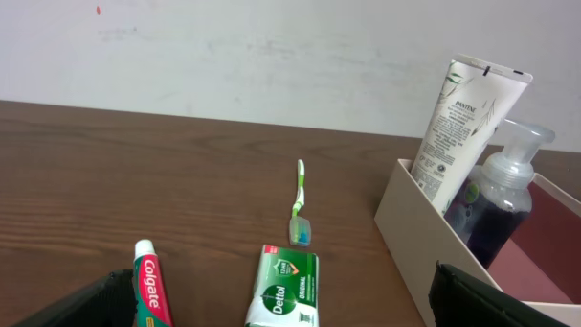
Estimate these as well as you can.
If the hand keeps moving straight where it points, how far until the fingertips are level with the spray bottle at (490, 207)?
~7.2 inches.

What lateral correction lines the TCP up with the spray bottle at (490, 207)?
8.1 inches to the right.

How far is the toothpaste tube at (154, 317) from where the fingertips are?
~7.3 inches.

